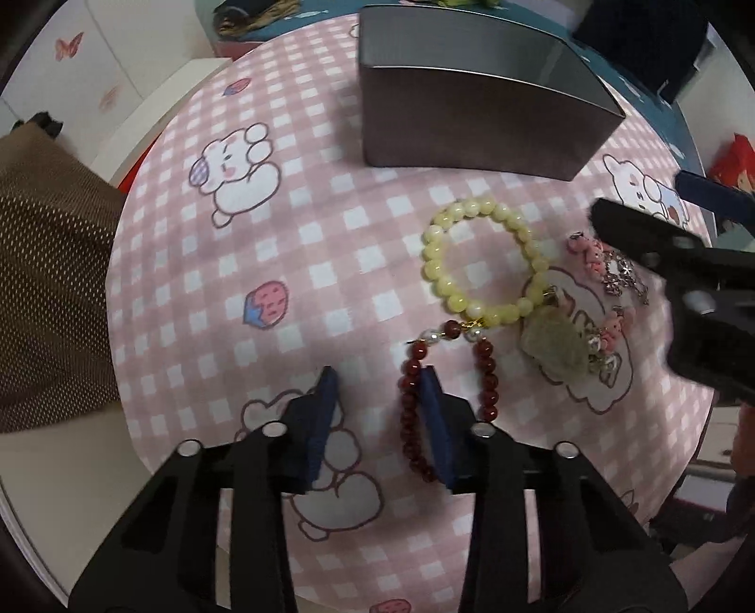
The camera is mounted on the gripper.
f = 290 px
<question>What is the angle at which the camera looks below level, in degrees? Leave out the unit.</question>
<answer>78</answer>
